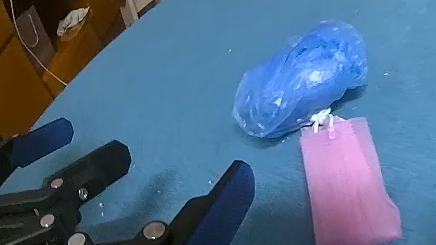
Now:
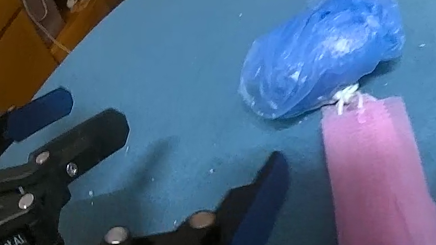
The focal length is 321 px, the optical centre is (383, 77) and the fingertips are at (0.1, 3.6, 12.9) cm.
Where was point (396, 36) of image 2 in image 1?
[360, 68]
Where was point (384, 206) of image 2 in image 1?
[349, 204]
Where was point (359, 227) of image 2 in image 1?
[330, 221]
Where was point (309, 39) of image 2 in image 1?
[289, 72]
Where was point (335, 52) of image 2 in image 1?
[309, 82]
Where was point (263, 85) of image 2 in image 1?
[252, 110]
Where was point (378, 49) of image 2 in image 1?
[345, 78]
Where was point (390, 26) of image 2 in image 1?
[354, 59]
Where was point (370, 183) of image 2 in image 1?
[338, 186]
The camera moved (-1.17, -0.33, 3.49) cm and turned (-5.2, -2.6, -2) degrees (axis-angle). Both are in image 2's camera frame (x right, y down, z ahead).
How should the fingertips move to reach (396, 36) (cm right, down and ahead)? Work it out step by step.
In image 1: (360, 68)
Lens distortion: small
Corrected for the turn = (360, 68) rotated by (5.2, 2.6, 2) degrees = (375, 38)
Shift in x = 375 - 396 = -21 px
Pixels from centre = 375 - 383 = -8 px
Depth = (focal length × move right - pixels from centre × move ahead) / shift = (321 × (-1.17) - (-8) × 3.49) / (-21) = (-375.57 - (-27.92)) / (-21) = -347.65 / (-21) = 16.6 cm
Right of the camera = (x - centre x) × depth / focal length = (396 - 383) × 16.6 / 321 = 0.7 cm
Down from the camera = (y - centre y) × depth / focal length = (36 - 77) × 16.6 / 321 = -2.1 cm
Offset = (right, down, depth) - fingertips = (0.7, -2.1, 16.6) - (0.1, 3.6, 12.9) = (0.6, -5.7, 3.7) cm
Between the fingers? no
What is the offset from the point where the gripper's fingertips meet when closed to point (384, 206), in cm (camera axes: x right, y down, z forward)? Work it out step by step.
In image 1: (349, 204)
Lens distortion: small
Corrected for the turn = (349, 204) rotated by (5.2, 2.6, 2) degrees = (361, 170)
Shift in y = 170 - 206 = -36 px
Pixels from centre = 170 - 77 = 93 px
Depth = (focal length × move down - pixels from centre × move ahead) / shift = (321 × (-0.33) - 93 × 3.49) / (-36) = (-105.93 - 324.57) / (-36) = -430.5 / (-36) = 12.0 cm
Right of the camera ≈ 0.0 cm
Down from the camera ≈ 5.1 cm
Offset = (right, down, depth) - fingertips = (0.0, 5.1, 12.0) - (0.1, 3.6, 12.9) = (-0.1, 1.5, -0.9) cm
Between the fingers? maybe
